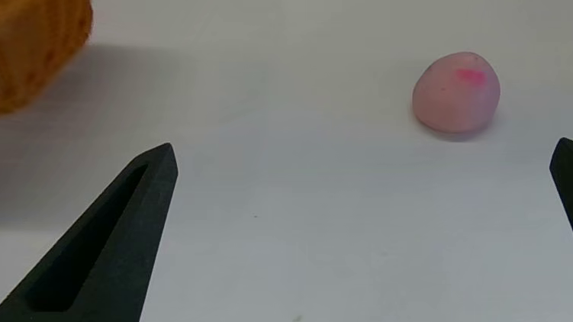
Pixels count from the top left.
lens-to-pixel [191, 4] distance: 18 inches
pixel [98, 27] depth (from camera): 16 inches
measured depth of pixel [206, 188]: 12 inches
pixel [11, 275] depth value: 10 inches
